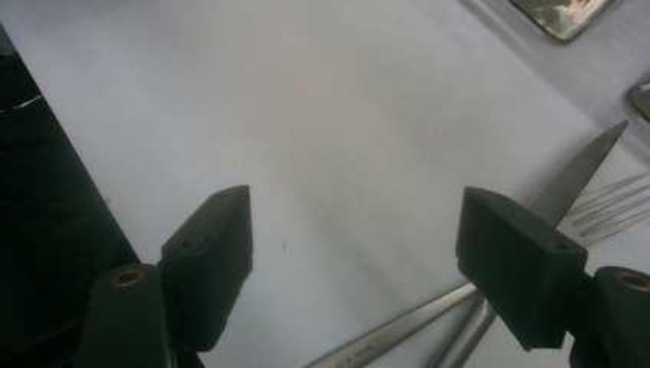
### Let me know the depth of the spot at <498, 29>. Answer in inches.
Approx. 8.1 inches

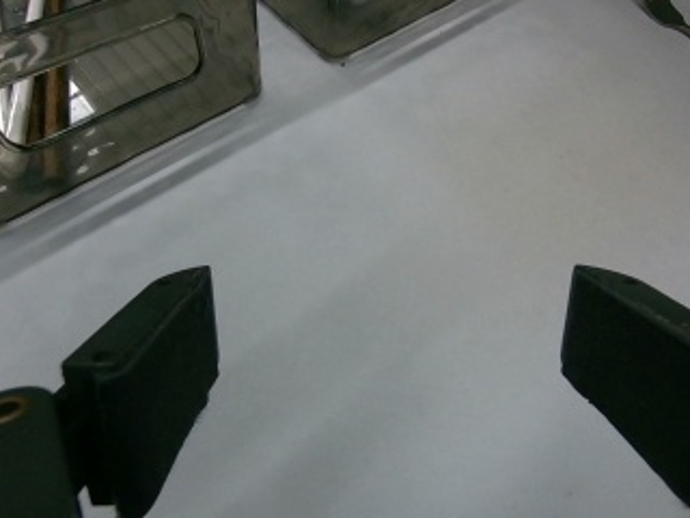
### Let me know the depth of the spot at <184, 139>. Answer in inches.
Approx. 9.2 inches

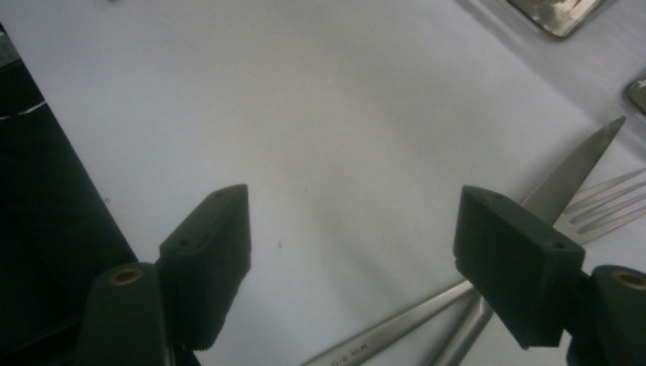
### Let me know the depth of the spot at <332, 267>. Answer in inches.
Approx. 6.6 inches

